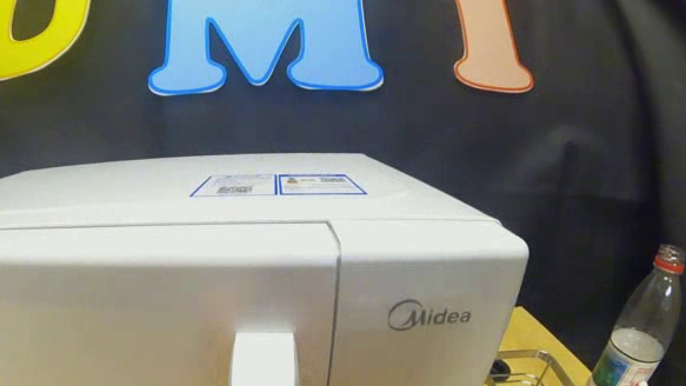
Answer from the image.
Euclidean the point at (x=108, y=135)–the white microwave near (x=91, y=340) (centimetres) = 50.8
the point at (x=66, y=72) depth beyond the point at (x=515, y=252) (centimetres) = 35.2
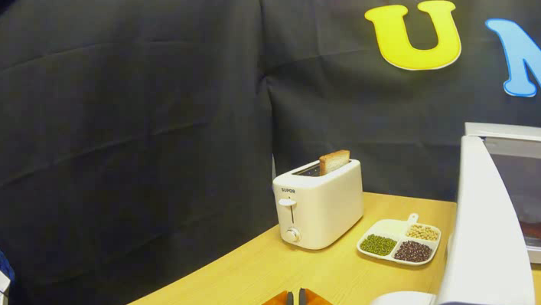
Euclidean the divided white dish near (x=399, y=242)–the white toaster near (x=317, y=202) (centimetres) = 19.6
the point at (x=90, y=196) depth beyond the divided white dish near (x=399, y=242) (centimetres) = 14.0
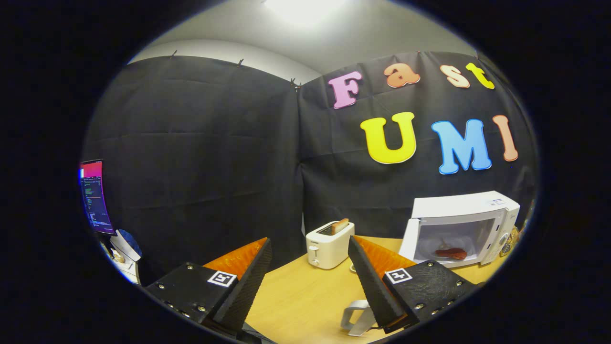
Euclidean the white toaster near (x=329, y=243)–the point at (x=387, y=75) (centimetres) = 113.5
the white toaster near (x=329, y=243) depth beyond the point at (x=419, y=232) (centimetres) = 15.2
